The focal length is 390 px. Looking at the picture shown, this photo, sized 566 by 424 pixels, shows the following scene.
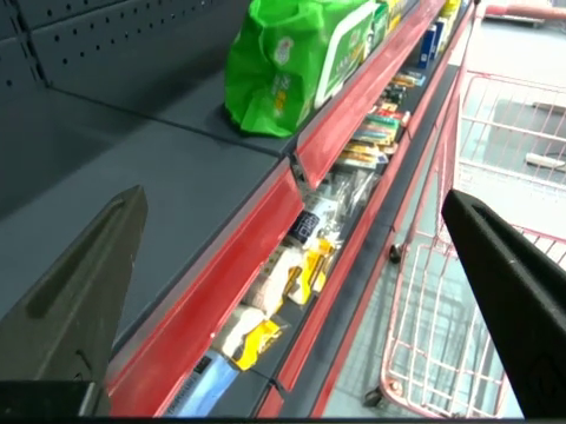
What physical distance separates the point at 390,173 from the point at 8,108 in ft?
2.791

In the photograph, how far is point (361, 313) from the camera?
1.143 metres

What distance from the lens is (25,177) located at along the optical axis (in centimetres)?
31.8

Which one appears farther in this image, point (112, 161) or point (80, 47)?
point (80, 47)

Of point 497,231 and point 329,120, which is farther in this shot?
point 329,120

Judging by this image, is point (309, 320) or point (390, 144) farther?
point (390, 144)

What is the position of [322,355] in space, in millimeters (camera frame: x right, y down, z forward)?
(104, 387, 1046)

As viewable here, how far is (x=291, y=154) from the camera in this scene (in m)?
0.327

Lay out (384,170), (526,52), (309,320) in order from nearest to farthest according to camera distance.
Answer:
(309,320) < (384,170) < (526,52)

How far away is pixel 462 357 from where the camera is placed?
115.1cm

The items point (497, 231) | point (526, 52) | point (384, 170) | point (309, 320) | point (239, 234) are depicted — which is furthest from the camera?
point (526, 52)

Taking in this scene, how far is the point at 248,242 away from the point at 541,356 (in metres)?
0.206

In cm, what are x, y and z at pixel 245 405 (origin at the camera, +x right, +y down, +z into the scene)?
(-5.7, 29.3, 57.8)

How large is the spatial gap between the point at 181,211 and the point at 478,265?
0.210 meters

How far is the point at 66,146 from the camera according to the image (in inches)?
13.71

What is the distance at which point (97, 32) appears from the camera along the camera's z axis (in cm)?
48.4

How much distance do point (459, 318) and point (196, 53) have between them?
3.800 ft

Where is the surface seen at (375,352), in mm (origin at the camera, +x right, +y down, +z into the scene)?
(275, 422, 1166)

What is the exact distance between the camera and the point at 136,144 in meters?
0.346

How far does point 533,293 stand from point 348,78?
0.361 m

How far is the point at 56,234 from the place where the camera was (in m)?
0.266

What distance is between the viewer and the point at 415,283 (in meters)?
1.339

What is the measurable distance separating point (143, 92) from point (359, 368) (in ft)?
3.246
